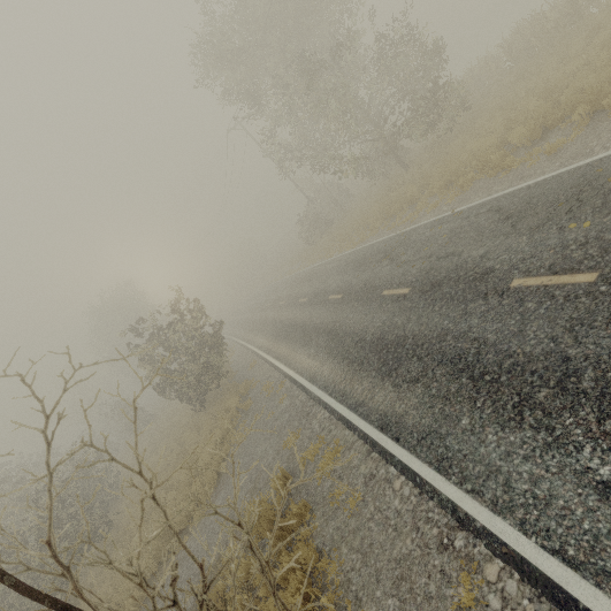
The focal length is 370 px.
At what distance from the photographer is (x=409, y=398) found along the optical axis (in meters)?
6.78

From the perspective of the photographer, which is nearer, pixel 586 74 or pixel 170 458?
pixel 586 74

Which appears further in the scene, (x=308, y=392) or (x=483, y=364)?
(x=308, y=392)

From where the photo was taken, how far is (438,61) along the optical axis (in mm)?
18756

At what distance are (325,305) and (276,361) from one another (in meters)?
3.24

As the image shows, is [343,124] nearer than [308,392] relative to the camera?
No

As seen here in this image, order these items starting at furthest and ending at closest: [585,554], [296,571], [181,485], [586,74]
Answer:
[181,485]
[586,74]
[296,571]
[585,554]

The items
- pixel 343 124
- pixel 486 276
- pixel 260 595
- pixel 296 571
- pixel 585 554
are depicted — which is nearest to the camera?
pixel 585 554

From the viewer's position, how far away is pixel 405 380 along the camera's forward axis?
7.25m

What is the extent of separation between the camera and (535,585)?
3.48 m

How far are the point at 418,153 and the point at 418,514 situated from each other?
24126 millimetres

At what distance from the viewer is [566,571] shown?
10.8 ft

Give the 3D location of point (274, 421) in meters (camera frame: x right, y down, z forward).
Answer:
(-0.99, 3.73, 11.89)

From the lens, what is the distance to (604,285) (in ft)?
16.2

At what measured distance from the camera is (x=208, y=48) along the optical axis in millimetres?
19295

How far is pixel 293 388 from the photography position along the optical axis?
12504 mm

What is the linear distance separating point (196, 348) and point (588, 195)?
16701mm

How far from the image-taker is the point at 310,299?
1886 cm

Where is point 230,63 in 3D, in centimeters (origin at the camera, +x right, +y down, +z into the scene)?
(-382, -1244, 1897)

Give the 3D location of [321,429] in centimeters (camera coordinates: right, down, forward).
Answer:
(41, 304, 903)
